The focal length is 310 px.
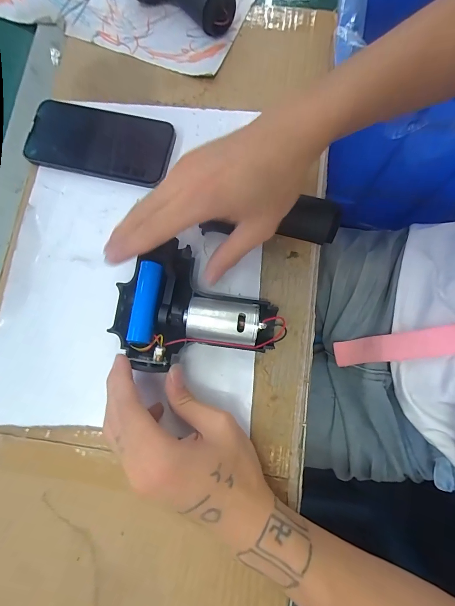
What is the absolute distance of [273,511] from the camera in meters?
0.211

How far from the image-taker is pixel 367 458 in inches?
15.43

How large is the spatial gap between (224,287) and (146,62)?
0.881 ft

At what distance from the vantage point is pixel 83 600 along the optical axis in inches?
9.60

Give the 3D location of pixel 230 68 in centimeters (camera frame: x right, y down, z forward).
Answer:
(0.3, -25.3, 33.0)

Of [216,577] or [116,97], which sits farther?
[116,97]

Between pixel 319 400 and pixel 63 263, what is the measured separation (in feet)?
1.155

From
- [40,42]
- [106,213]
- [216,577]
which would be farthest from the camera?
[40,42]

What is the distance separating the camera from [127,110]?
0.316m

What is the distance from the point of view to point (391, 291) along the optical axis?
15.19 inches

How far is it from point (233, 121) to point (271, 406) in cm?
28.6

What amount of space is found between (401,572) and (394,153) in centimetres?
45.7

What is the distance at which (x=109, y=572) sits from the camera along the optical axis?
24.6 cm

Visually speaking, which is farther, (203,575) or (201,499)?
(203,575)

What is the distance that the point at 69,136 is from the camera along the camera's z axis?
1.006 feet

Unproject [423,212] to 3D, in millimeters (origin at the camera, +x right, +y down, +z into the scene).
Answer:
(304, -141, 473)

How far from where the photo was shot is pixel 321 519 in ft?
2.467

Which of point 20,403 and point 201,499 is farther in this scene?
point 20,403

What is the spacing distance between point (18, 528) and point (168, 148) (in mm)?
363

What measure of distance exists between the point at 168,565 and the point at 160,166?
352mm

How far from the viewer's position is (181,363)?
0.278m

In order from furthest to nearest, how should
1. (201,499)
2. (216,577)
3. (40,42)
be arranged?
(40,42), (216,577), (201,499)

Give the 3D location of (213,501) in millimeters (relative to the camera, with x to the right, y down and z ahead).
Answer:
(-9, 130, 200)
